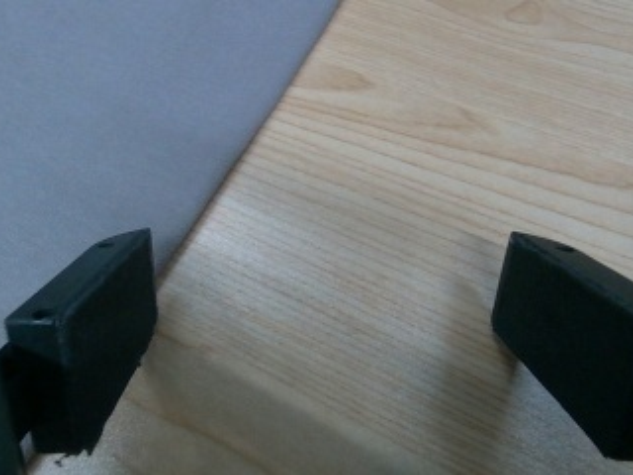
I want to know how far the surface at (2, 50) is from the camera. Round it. Around 14 cm.
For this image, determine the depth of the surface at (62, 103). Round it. Roughly 13 cm.
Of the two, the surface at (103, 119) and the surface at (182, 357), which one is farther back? The surface at (103, 119) is the more distant one.
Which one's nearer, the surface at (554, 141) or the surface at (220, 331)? It's the surface at (220, 331).
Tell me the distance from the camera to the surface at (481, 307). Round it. It's roughly 11 cm from the lens.
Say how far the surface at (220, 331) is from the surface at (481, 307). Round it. roughly 6 cm
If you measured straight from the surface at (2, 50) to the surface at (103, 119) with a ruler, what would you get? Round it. The distance is about 5 cm.
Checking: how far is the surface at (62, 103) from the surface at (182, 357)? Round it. 9 cm
